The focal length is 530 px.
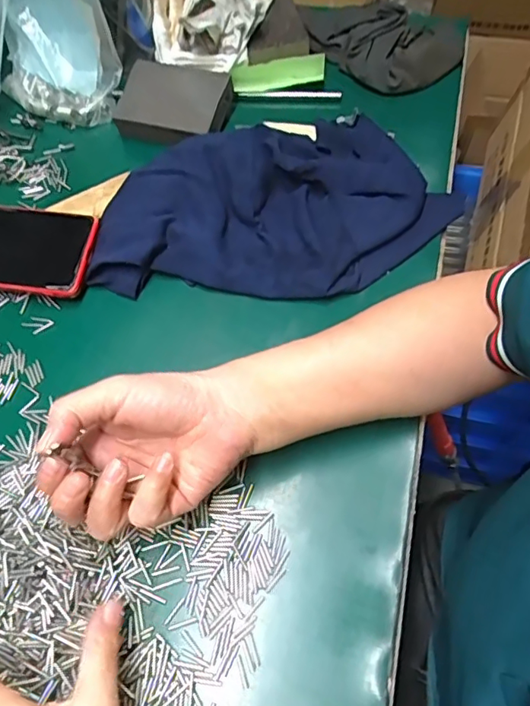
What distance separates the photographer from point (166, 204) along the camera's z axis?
427 millimetres

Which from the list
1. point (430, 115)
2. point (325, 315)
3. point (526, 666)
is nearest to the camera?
point (526, 666)

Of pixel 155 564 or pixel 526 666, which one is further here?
pixel 155 564

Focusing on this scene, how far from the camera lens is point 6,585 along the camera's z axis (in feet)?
1.00

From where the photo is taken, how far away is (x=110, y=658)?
0.27m

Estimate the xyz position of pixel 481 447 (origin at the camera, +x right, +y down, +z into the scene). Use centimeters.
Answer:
(37.3, 16.3, 91.4)

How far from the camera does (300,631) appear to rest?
0.30 metres

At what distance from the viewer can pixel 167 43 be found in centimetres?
53.8

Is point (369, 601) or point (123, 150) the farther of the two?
point (123, 150)

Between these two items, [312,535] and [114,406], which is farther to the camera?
[312,535]

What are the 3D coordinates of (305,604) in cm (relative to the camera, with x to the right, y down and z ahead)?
(2.4, 14.9, 31.0)

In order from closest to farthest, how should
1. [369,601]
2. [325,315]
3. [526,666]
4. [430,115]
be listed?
[526,666] < [369,601] < [325,315] < [430,115]

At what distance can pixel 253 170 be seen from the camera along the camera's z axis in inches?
17.62

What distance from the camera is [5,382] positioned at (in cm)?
38.8

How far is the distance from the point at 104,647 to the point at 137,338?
8.54 inches

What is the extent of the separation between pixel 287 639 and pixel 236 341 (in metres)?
0.21

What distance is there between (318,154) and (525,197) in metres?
0.25

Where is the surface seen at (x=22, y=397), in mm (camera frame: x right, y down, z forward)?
(-178, 33, 382)

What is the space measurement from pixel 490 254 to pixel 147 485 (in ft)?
1.70

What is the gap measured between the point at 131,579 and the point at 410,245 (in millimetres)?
319

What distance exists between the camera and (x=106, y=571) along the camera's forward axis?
31.6 centimetres

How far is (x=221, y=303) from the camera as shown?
16.46 inches

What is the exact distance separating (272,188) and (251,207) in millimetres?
26
